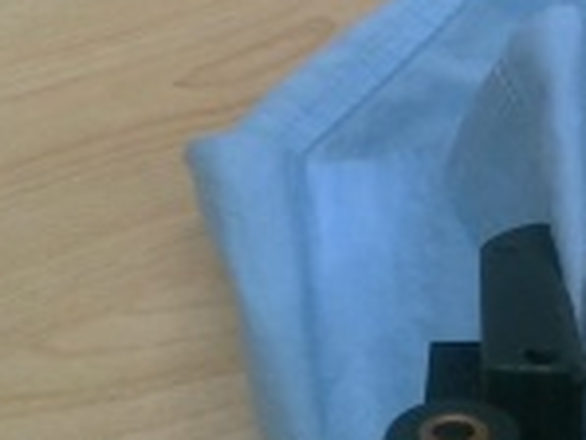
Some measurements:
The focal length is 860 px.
The point at (375, 324) is how far from the camera (cm)?
~14.9 centimeters.
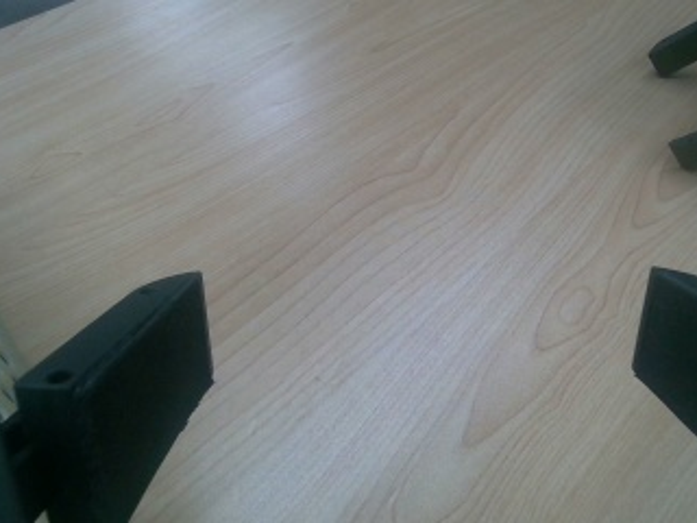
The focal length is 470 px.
The point at (532, 308) is how far from the camera (cm)?
~22.4 centimeters.
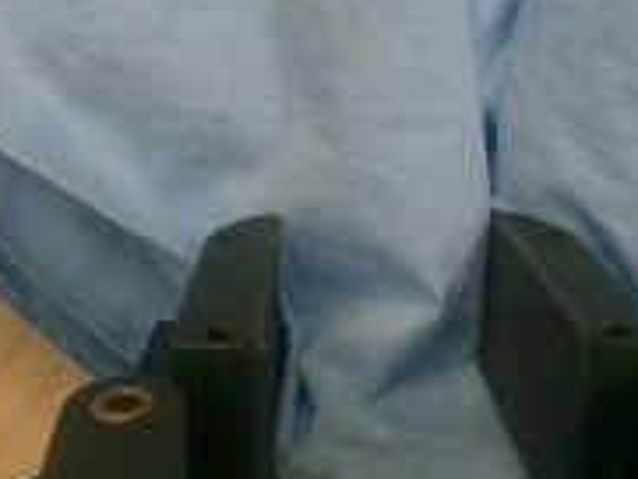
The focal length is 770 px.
The point at (407, 477) is how far from the camera (cm)?
~9.0 centimeters.
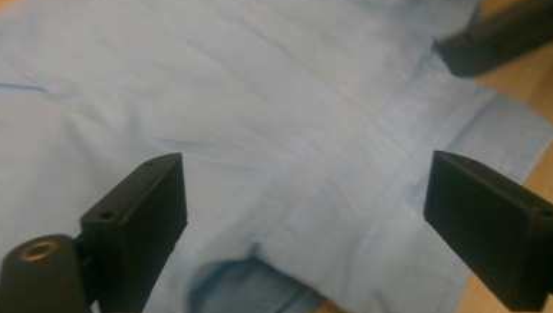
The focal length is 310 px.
The point at (315, 241) is how far from the camera (cm)?
~13.8 centimeters.
